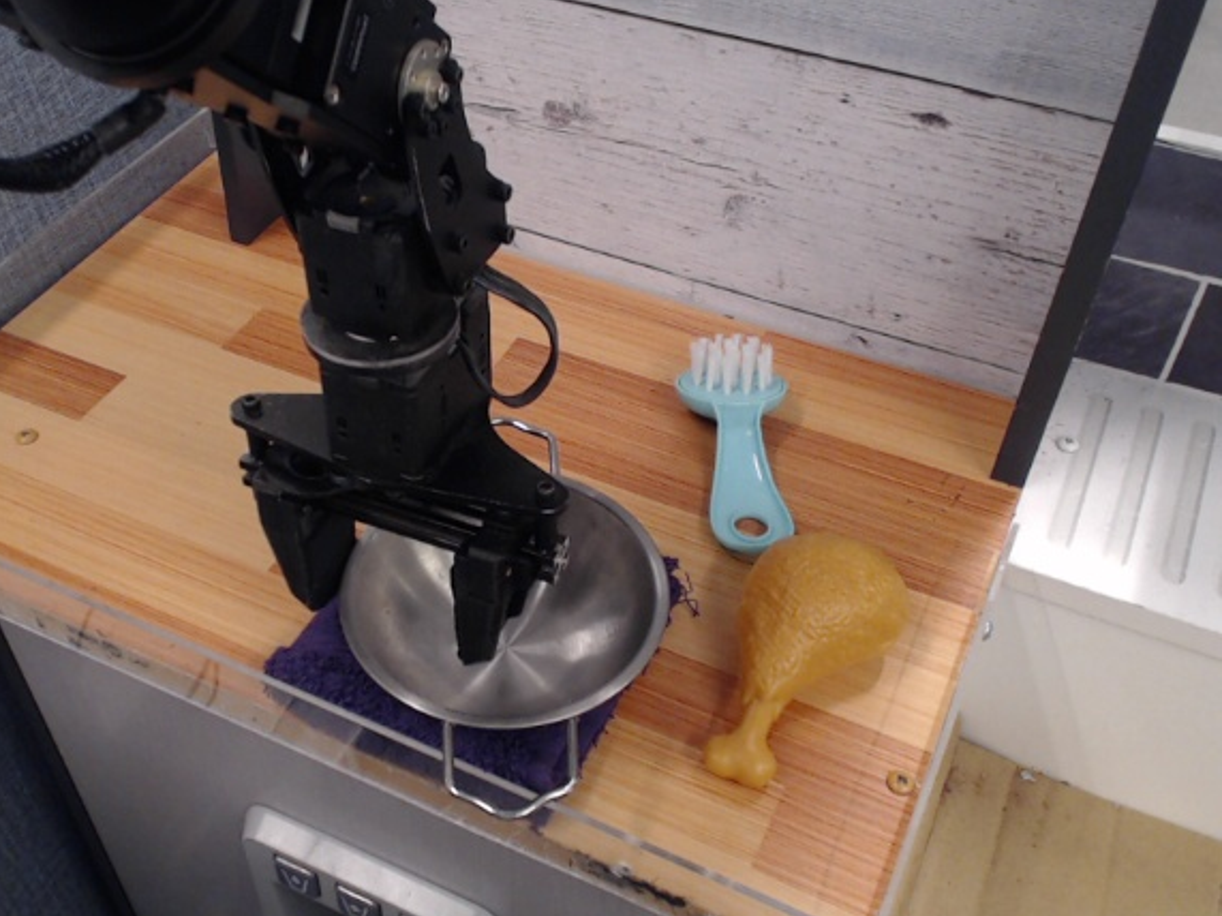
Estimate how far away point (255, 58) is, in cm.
23.2
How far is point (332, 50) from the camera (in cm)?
24.8
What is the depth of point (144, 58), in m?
0.214
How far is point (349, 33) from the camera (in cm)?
24.8
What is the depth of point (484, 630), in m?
0.369
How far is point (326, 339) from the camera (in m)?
0.320
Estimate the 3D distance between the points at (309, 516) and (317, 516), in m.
0.005
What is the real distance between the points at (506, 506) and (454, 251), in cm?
7.1
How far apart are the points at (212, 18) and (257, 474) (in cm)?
18.5
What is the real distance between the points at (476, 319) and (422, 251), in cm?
4.4
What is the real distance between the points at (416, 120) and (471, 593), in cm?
13.8
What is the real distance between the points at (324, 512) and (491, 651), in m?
0.065
